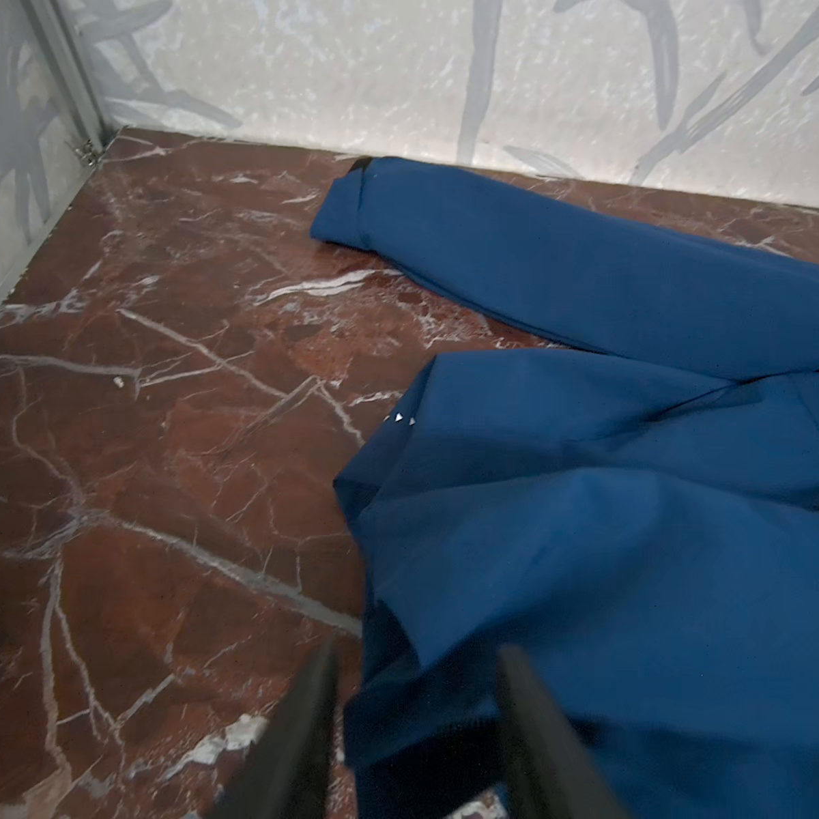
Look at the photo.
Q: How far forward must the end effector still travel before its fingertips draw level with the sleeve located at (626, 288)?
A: 28.2 cm
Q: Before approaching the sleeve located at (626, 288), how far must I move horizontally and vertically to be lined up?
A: right by 16.1 cm and up by 0.8 cm
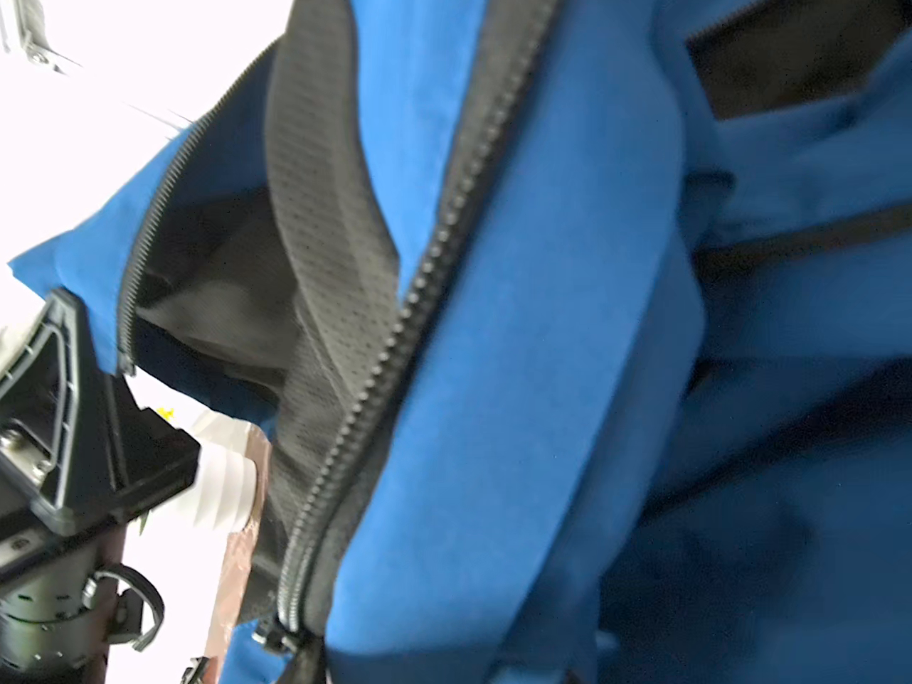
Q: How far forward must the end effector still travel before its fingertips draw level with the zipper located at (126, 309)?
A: 10.7 cm
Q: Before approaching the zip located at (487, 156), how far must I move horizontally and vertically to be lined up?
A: right by 0.9 cm and up by 8.5 cm
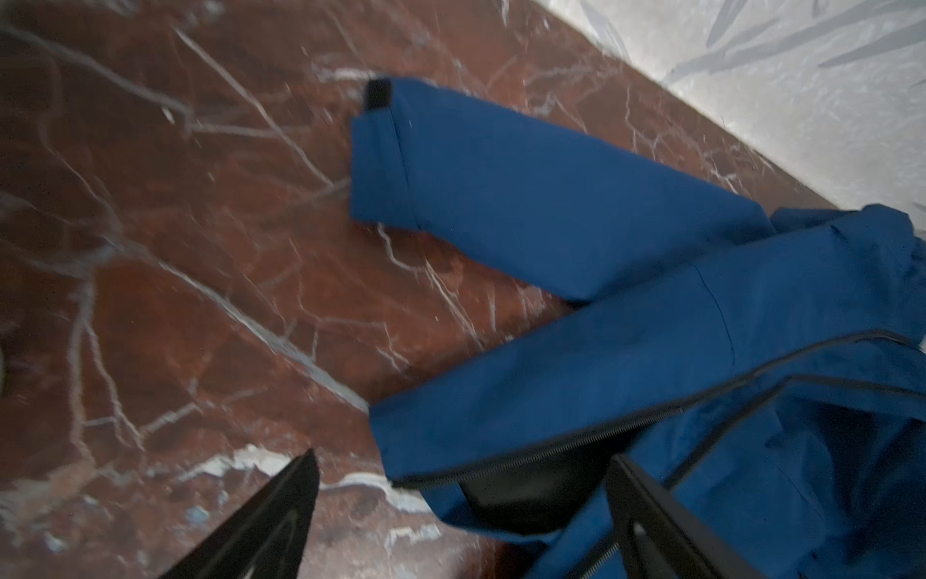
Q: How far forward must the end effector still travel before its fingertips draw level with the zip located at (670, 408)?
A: 10.5 cm
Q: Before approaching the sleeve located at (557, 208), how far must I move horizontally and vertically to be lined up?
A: right by 8.9 cm and up by 1.8 cm
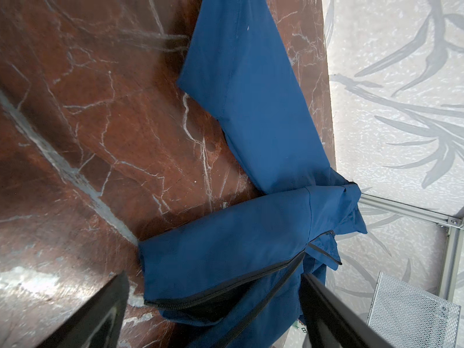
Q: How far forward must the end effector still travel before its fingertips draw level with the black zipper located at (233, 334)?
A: 5.9 cm
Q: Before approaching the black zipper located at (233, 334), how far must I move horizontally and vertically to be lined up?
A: right by 2.3 cm and down by 16.2 cm
